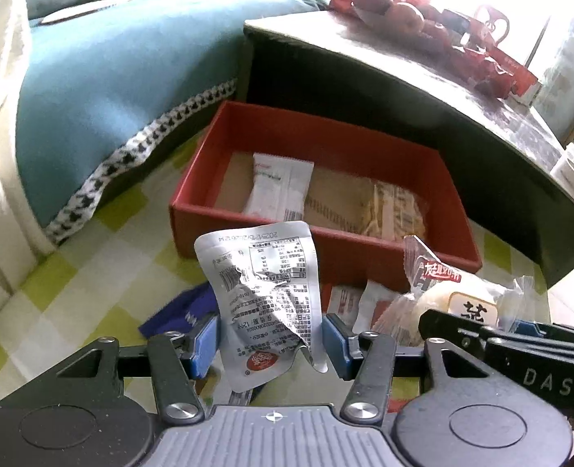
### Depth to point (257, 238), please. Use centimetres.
That's 15.7 cm.

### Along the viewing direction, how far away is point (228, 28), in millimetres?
The camera is 335 mm from point (228, 28).

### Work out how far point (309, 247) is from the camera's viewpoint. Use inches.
I'd estimate 6.3 in.

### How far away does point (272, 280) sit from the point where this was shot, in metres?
0.147 m, roughly.

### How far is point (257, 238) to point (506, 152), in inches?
I'd say 13.5 in.

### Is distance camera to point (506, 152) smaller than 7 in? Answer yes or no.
No.

